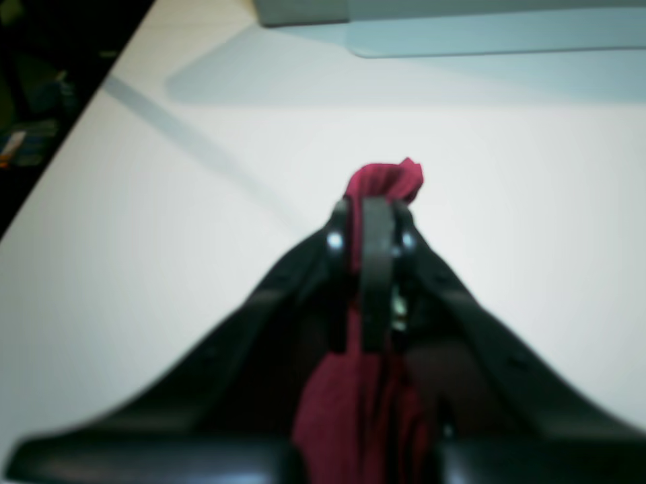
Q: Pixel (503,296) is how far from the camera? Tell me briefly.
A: Maybe 8.5 inches.
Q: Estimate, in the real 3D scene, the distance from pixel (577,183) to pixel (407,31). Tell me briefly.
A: Close to 9.5 inches.
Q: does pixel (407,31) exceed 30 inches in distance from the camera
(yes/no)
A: no
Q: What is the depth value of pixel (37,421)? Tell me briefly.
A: Looks like 10.0 inches.
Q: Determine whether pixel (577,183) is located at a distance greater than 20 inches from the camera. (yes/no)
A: no
